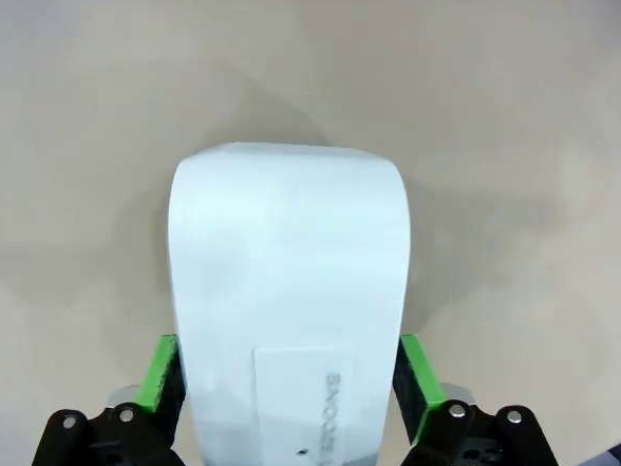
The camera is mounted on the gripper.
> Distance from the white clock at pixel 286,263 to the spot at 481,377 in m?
0.13 meters
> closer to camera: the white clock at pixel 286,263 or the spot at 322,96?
the white clock at pixel 286,263
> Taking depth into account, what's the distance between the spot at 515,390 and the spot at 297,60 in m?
0.18 meters
